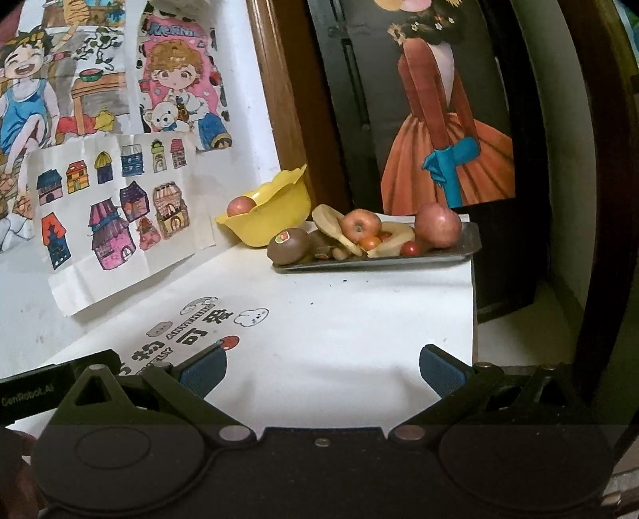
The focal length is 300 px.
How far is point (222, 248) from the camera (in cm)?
63.9
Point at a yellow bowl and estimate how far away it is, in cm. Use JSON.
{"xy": [268, 218], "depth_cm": 54.0}
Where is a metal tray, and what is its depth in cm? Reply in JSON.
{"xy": [467, 244], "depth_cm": 36.2}
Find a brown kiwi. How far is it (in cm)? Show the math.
Pixel: (288, 246)
Opposite edges: (270, 259), (310, 235)
Apparent size = √((310 - 270)² + (259 - 235)²) = 47 px
Physical size ≈ 6.7 cm
Depth = focal length · physical size / apparent size = 300 · 6.7 / 47 = 42.8 cm
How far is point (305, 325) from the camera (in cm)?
29.7
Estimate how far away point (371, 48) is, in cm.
75.7
